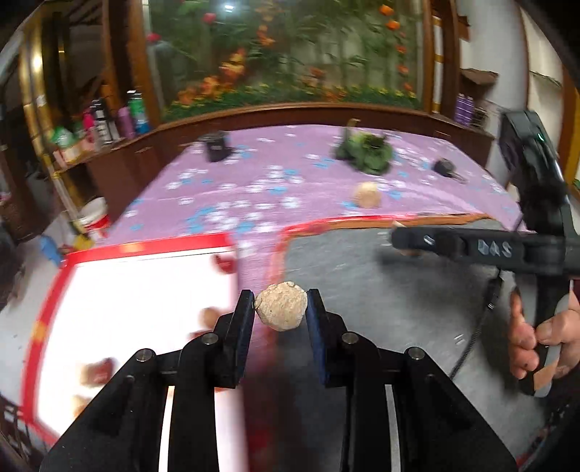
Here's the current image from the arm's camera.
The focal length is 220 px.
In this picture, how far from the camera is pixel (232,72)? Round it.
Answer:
about 100 cm
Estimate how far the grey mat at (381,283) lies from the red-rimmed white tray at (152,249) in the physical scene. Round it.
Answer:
about 26 cm
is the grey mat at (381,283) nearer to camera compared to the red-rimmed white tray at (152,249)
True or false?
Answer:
true
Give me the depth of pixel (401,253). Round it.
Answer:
about 23 cm
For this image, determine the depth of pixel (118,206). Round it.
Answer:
about 136 cm
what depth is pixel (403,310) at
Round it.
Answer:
about 18 cm
